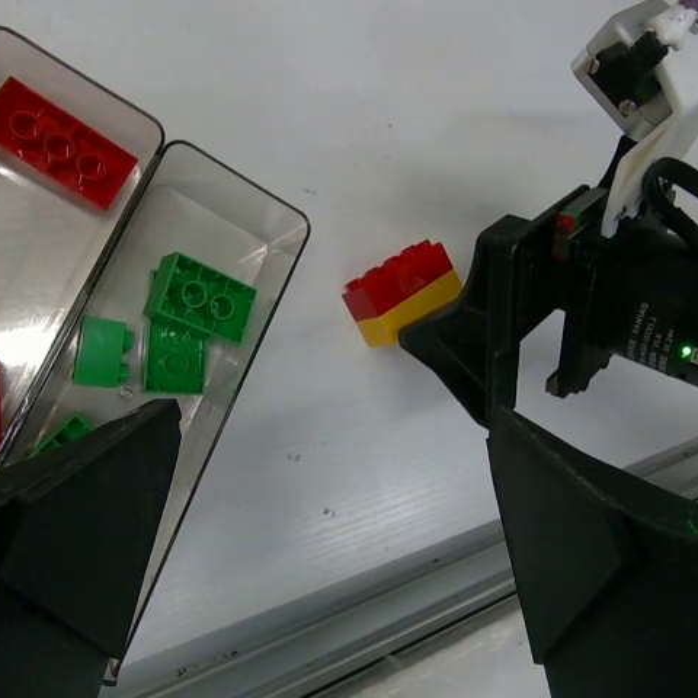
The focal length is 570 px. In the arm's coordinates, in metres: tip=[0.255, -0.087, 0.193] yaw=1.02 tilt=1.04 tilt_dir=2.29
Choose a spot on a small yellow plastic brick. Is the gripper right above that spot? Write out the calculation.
Small yellow plastic brick: at (380, 330)
Spot straight below the gripper: (191, 409)
Gap right in the image ~ 0.105 m
Gap up in the image ~ 0.048 m
Image right, in the arm's axes = (cos(yaw), sin(yaw)) = (cos(1.02), sin(1.02)) = (0.523, 0.852)
Image up, in the arm's axes = (-sin(yaw), cos(yaw)) = (-0.852, 0.523)
Move = gap right * image right + gap up * image up = 0.105 * (0.523, 0.852) + 0.048 * (-0.852, 0.523) = (0.014, 0.115) m
Goal = tip + move = (0.255, -0.087) + (0.014, 0.115) = (0.269, 0.028) m
Length of the move = sqrt(0.014**2 + 0.115**2) = 0.116 m
Lined up (within 0.02 m)? 0.116 >= 0.02, so no
